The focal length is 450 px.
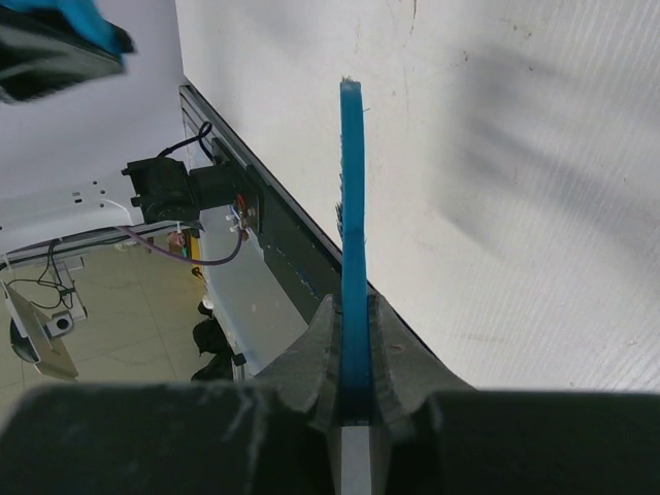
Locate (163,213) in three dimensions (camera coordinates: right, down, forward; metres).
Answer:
(-0.227, -0.046, 0.629)

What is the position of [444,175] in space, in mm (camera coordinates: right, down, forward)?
(76, -47, 288)

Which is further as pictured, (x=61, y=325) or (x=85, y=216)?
(x=61, y=325)

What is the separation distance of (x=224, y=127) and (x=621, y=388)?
2.015 ft

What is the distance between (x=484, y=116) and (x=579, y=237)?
0.282 feet

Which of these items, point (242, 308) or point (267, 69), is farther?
point (242, 308)

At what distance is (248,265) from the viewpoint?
0.773 meters

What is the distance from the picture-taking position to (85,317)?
1068 mm

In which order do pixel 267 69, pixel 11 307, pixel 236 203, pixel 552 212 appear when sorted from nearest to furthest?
pixel 552 212, pixel 267 69, pixel 236 203, pixel 11 307

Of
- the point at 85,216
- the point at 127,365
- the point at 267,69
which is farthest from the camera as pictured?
the point at 127,365

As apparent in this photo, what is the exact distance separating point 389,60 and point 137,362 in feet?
10.173

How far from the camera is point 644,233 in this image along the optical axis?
0.185 meters

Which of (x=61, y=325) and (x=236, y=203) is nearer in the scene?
(x=236, y=203)

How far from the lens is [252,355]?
0.918m

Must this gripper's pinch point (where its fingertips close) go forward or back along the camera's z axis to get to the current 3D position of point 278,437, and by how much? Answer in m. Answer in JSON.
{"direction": "back", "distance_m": 0.112}

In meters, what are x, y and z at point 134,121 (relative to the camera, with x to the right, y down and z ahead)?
(-0.371, -0.241, 0.876)

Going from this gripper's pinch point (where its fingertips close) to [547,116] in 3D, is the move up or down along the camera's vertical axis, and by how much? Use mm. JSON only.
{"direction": "up", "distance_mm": 84}

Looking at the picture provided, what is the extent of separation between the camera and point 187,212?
654 millimetres

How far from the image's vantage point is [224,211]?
0.821 metres

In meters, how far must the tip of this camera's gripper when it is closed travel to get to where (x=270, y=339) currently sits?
0.641

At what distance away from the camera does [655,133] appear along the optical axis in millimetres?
171

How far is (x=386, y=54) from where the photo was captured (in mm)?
310

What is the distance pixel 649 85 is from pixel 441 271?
0.573 feet

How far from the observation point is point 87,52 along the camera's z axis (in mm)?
310

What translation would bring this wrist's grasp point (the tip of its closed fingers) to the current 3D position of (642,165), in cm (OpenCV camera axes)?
(12.3, -5.4, 2.9)

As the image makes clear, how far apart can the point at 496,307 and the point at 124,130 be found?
0.825 meters

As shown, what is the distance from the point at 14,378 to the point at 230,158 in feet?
9.502
